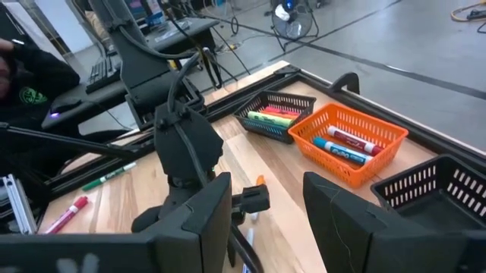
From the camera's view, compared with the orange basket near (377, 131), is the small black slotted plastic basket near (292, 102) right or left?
left

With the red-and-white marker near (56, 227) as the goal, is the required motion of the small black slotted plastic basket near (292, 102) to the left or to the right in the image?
left

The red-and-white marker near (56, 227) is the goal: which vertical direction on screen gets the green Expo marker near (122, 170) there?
down

